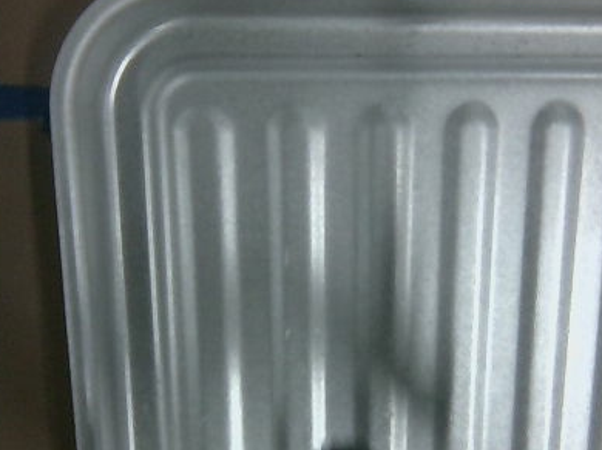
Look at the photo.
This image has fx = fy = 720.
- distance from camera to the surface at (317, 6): 0.163 m
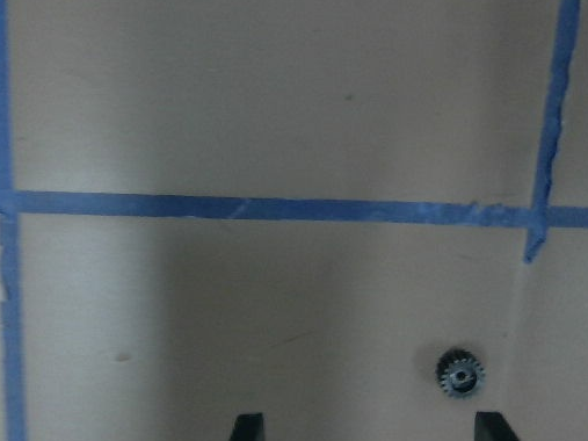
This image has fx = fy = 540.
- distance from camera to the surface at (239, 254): 0.251 m
